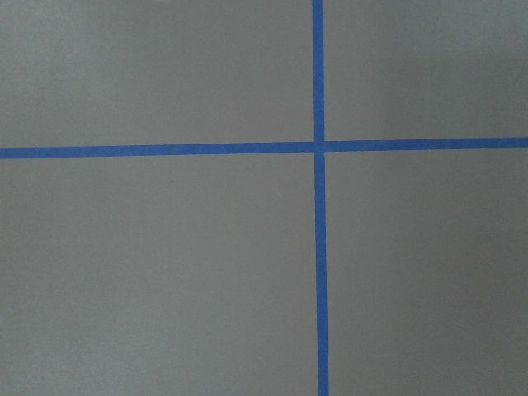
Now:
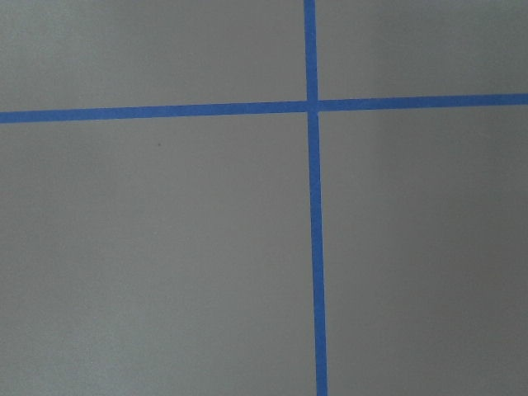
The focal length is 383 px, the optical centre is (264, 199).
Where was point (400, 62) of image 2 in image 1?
[403, 106]
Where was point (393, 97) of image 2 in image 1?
[396, 139]
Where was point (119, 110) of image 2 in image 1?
[135, 148]
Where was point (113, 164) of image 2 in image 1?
[128, 199]
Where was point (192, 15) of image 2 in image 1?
[206, 59]
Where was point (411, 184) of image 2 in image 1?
[413, 222]
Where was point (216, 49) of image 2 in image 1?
[228, 92]
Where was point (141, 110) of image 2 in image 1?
[156, 148]
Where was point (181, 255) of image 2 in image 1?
[191, 287]
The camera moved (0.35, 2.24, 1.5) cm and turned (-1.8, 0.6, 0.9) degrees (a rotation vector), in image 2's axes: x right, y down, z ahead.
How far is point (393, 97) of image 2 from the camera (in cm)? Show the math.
Match in image 1: (396, 139)
Lens distortion: small
With the camera's turn undone = (396, 139) rotated by (1.8, -0.6, -0.9) degrees = (391, 125)
Shift in y = 125 - 97 = 28 px
Pixels from centre = 125 - 199 = -74 px
Depth = (focal length × move down - pixels from centre × move ahead) / shift = (383 × 2.24 - (-74) × 1.5) / 28 = (857.92 - (-111)) / 28 = 968.92 / 28 = 34.6 cm
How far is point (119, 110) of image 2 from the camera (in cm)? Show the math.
Match in image 1: (135, 148)
Lens distortion: small
With the camera's turn undone = (135, 148) rotated by (1.8, -0.6, -0.9) degrees = (129, 138)
Shift in y = 138 - 110 = 28 px
Pixels from centre = 138 - 199 = -61 px
Depth = (focal length × move down - pixels from centre × move ahead) / shift = (383 × 2.24 - (-61) × 1.5) / 28 = (857.92 - (-91.5)) / 28 = 949.42 / 28 = 33.9 cm
